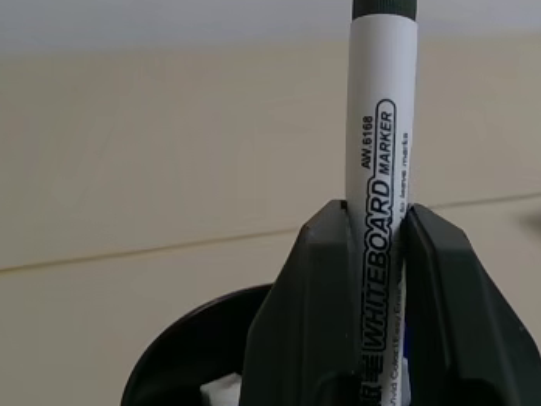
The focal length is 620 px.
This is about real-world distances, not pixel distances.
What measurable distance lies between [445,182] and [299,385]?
43.2 centimetres

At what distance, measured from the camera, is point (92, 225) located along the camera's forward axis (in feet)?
1.40

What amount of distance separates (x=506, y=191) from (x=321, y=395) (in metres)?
0.43

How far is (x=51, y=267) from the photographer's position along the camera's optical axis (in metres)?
0.38

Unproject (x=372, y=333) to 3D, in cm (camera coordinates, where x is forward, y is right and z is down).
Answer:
(11.9, 2.0, 2.6)

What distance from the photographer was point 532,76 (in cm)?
77.9

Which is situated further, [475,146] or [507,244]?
[475,146]

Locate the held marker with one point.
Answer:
(375, 191)

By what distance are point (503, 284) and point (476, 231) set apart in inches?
2.56

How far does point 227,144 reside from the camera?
21.85 inches

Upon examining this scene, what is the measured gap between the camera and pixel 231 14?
42.06 inches

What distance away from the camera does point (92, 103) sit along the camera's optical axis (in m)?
0.65

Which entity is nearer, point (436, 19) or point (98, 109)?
point (98, 109)

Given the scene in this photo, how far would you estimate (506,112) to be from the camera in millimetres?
646

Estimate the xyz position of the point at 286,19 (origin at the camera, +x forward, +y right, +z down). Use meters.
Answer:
(1.104, 0.029, -0.332)

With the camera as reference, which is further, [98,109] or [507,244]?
[98,109]

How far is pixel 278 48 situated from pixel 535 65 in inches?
14.38

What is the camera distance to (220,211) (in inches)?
17.45
